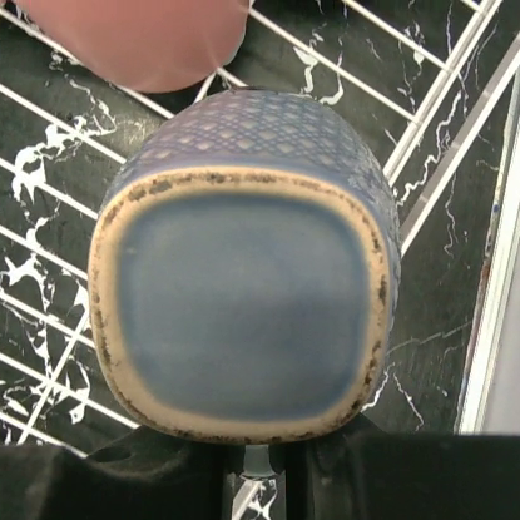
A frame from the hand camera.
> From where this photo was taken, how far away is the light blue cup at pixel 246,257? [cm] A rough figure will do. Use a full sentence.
The depth of the light blue cup at pixel 246,257 is 8 centimeters.
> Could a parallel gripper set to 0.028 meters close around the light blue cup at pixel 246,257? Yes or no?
no
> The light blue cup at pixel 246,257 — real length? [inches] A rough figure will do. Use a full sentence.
In real life, the light blue cup at pixel 246,257 is about 3 inches long.
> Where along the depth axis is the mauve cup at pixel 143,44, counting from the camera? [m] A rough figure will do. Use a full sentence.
The mauve cup at pixel 143,44 has a depth from the camera of 0.15 meters.
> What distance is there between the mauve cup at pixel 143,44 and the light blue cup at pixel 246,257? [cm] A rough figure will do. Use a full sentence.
Between the mauve cup at pixel 143,44 and the light blue cup at pixel 246,257, the distance is 11 centimeters.
